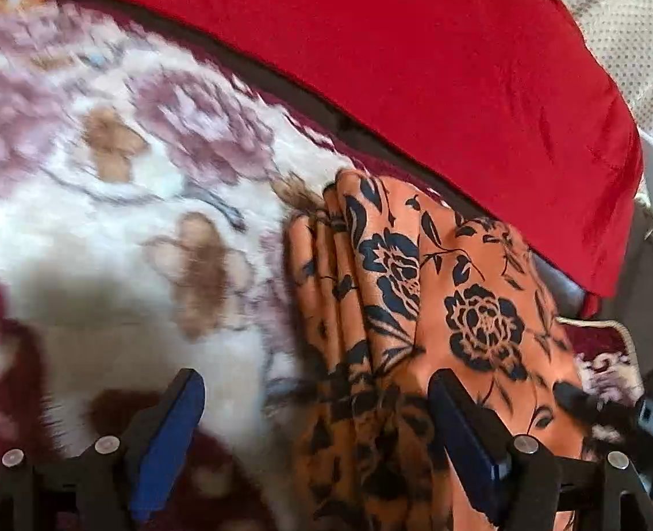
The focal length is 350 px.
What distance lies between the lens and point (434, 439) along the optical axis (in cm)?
9.4

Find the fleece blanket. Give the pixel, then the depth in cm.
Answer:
(43, 182), 12.2 cm

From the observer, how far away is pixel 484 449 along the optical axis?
0.223 feet

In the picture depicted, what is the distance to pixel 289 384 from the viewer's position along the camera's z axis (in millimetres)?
159

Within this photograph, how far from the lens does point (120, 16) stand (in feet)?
0.843

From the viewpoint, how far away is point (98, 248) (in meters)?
0.126

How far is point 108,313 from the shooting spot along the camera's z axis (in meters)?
0.117

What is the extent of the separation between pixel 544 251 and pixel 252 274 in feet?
1.873

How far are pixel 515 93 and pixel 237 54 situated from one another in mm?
396

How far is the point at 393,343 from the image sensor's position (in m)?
0.123

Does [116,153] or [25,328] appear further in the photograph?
[116,153]

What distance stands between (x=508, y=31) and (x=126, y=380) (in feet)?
1.977

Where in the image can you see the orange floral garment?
[429,300]

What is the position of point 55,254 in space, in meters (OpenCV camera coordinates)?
(-0.108, -0.005, 0.111)

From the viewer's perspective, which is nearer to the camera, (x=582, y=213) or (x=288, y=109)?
(x=288, y=109)

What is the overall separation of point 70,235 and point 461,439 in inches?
6.27

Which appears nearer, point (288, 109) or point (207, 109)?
point (207, 109)

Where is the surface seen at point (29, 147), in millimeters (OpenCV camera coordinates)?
(-148, -61, 123)

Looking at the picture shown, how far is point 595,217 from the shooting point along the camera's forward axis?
1.834ft
